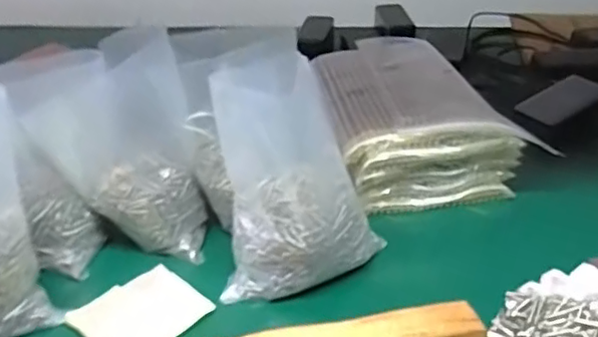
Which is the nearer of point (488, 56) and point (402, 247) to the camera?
point (402, 247)

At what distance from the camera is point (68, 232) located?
65.1cm

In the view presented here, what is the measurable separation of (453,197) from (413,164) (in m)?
0.07

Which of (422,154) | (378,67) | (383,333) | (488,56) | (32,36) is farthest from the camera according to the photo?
(32,36)

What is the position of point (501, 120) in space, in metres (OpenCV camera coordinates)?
(0.225, -0.053, 0.703)

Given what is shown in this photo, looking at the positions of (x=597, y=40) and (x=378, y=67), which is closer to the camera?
(x=378, y=67)

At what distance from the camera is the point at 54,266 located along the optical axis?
0.65m

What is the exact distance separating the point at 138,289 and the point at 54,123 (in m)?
0.18

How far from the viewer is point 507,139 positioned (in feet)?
2.28

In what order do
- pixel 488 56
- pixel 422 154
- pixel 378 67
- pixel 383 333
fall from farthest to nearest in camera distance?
pixel 488 56
pixel 378 67
pixel 422 154
pixel 383 333

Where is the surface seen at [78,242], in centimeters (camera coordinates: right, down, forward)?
(-23.0, 7.7, 66.0)

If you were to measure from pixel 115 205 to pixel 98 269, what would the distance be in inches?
3.24

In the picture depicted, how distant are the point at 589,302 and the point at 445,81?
322 mm

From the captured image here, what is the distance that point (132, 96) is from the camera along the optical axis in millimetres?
634

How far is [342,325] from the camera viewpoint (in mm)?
557

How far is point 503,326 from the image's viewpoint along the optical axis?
56.5 centimetres

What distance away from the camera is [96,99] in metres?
0.61

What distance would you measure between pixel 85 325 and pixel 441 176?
0.40 metres

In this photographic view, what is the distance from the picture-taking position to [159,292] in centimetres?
63.9

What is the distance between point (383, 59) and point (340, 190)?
270 mm

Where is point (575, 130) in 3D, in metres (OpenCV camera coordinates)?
(0.367, -0.050, 0.837)

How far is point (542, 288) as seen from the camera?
59.3 centimetres
